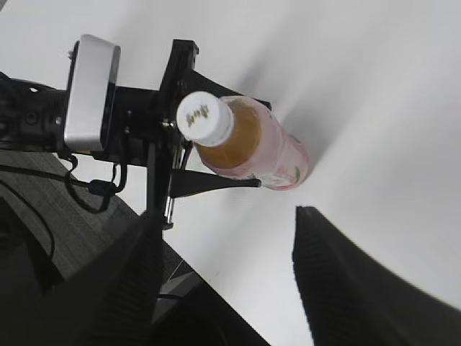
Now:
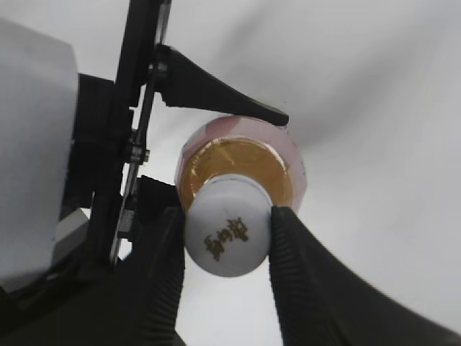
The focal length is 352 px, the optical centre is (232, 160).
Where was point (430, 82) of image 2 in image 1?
[381, 61]
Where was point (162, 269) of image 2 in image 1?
on the gripper
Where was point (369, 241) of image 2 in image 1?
[375, 194]
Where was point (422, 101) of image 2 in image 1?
[380, 76]
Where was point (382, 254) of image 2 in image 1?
[389, 202]
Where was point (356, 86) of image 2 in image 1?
[328, 81]
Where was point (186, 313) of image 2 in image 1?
[242, 296]
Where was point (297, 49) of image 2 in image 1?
[280, 70]
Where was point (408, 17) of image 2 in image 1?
[350, 26]
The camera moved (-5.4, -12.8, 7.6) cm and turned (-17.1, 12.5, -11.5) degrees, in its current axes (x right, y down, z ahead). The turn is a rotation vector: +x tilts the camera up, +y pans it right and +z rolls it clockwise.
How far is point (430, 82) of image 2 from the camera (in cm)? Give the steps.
Same point in image 1: (381, 61)
Lens distortion: small
With the camera's turn undone = (381, 61) rotated by (17.1, -12.5, 11.5) degrees = (337, -26)
Disparity in y = -26 - 82 = -108 px
Pixels from centre = -26 - 160 = -186 px
Depth = (focal length · move down - pixels from centre · move ahead) / disparity = (352 · (-12.8) - (-186) · 7.6) / (-108) = (-4505.6 - (-1413.6)) / (-108) = -3092 / (-108) = 28.6 cm
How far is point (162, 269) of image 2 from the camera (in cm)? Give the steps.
Same point in image 1: it moves with the camera, so can't triangulate
Depth by eye ≈ 8.5 cm
